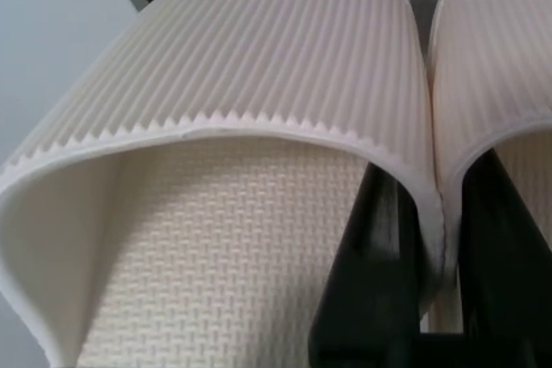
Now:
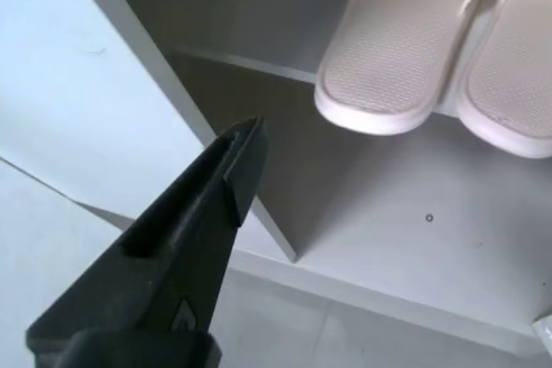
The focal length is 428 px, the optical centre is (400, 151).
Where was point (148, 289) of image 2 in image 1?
on the gripper
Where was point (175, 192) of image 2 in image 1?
on the gripper
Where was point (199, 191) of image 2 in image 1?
on the gripper
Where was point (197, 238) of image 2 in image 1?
on the gripper
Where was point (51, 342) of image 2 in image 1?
on the gripper
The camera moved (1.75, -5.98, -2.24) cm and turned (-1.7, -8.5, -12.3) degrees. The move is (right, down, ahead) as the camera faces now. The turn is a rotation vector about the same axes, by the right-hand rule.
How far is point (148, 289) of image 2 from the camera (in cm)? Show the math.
Match in image 1: it moves with the camera, so can't triangulate
Depth: about 6.7 cm
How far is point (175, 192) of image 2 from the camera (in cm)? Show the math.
Match in image 1: it moves with the camera, so can't triangulate
Depth: about 8.7 cm
